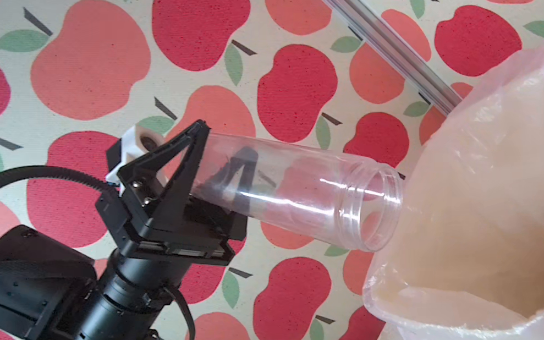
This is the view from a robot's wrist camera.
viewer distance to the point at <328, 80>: 767 millimetres
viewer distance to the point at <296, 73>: 760 millimetres
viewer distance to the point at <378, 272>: 307 millimetres
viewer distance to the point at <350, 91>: 774 millimetres
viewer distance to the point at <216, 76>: 742 millimetres
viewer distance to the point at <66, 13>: 718 millimetres
